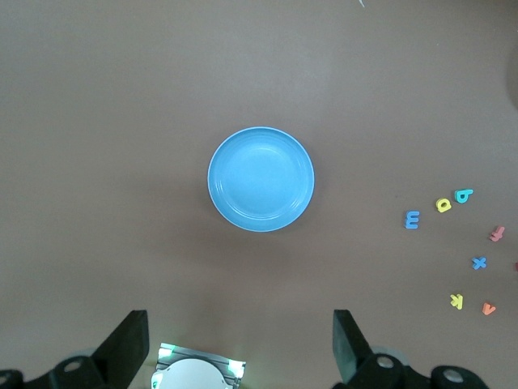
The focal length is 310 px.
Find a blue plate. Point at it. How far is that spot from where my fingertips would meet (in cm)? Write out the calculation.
Where the fingertips would meet: pixel (241, 316), depth ≈ 16.4 cm
Blue plate: pixel (261, 176), depth ≈ 59.6 cm
Ahead = object depth − fingertip depth = 59.6 − 16.4 = 43.2 cm
Right of the fingertips ≈ 1.1 cm
Down from the fingertips ≈ -10.4 cm
Straight-line distance = √(ahead² + right² + down²) = √(43.2² + 1.1² + (-10.4)²) = 44.4 cm
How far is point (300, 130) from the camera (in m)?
0.58
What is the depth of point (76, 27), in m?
0.54
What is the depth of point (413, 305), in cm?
67.3
